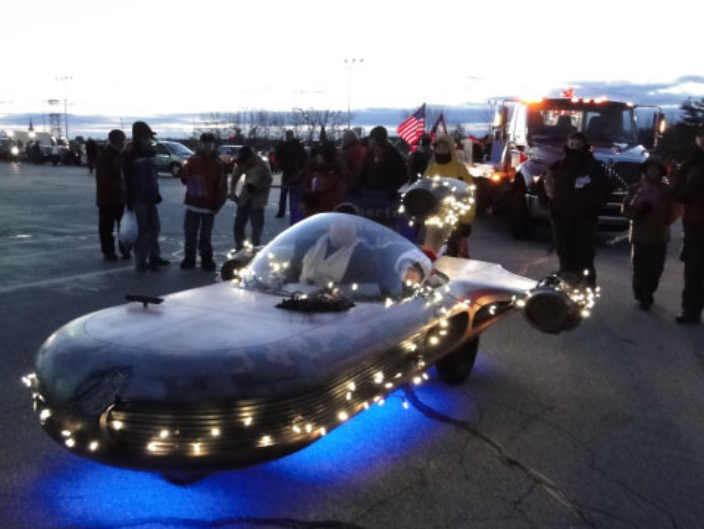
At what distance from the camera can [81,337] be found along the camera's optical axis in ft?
9.45

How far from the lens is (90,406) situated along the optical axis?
2.58m

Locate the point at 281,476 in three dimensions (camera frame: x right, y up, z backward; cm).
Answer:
(-35, -104, -333)

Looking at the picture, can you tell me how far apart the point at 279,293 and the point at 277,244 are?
0.48 metres

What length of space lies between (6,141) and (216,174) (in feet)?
154

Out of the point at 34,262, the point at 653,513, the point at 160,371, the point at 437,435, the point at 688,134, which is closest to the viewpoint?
the point at 160,371

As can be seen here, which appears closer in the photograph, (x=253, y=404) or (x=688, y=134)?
(x=253, y=404)

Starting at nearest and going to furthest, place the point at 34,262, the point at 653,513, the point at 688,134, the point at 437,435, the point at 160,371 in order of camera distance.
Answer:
the point at 160,371
the point at 653,513
the point at 437,435
the point at 34,262
the point at 688,134

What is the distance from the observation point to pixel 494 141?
1434 cm

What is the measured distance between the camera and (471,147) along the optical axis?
16044mm

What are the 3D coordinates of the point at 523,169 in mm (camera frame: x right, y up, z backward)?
(2993, 1652, -12101)

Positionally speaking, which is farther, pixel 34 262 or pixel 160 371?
pixel 34 262

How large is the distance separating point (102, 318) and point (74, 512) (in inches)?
33.7

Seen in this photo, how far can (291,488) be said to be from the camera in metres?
3.22

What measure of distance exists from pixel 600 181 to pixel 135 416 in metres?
5.43

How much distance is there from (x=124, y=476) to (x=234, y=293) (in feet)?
3.65

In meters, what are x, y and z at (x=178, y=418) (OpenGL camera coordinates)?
(-0.65, -0.58, -2.55)

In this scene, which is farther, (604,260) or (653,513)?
(604,260)

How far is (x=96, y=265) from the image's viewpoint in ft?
29.1

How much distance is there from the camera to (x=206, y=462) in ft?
8.50

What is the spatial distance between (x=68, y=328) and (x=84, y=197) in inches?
663

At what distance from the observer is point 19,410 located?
400 centimetres

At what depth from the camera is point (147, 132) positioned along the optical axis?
8.19 m
